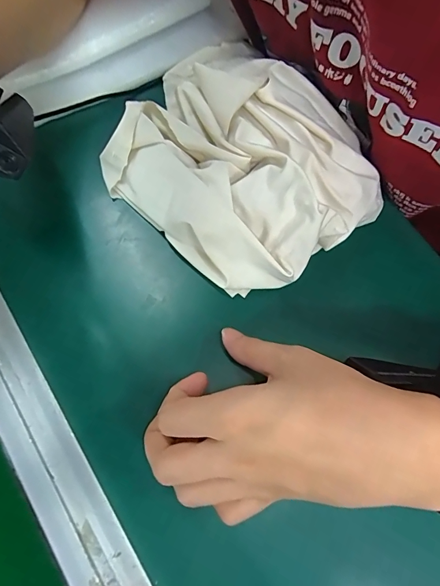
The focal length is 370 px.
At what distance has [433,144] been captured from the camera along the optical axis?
9.41 inches

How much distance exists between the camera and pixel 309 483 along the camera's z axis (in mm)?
178

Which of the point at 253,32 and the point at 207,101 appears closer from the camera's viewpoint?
the point at 207,101

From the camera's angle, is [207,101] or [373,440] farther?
[207,101]

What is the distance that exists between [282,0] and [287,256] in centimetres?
18.3

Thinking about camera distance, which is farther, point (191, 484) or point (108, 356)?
point (108, 356)

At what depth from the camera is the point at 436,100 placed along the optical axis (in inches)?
8.35

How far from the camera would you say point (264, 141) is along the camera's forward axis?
0.878ft

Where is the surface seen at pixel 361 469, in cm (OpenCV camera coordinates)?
(6.4, 8.1, 16.8)

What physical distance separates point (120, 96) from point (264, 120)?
0.473 feet

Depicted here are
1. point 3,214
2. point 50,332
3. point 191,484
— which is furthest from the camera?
point 3,214

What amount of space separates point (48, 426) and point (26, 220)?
0.553 ft

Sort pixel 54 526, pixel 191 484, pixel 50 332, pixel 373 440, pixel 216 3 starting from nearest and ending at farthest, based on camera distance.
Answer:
pixel 373 440 < pixel 191 484 < pixel 54 526 < pixel 50 332 < pixel 216 3

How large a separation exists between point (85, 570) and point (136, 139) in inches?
11.37

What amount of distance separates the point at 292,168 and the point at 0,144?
16.9cm

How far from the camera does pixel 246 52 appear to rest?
33.3cm

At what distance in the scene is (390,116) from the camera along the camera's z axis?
0.243 metres

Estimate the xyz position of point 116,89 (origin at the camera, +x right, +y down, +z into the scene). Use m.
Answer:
(-0.092, -0.182, 0.327)

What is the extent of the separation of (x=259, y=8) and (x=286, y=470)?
319 mm

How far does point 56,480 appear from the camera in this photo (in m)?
0.235

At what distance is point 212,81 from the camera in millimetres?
271

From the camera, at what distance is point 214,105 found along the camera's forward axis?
276mm

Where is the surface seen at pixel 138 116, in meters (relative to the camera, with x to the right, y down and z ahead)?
(-0.062, -0.133, 0.277)
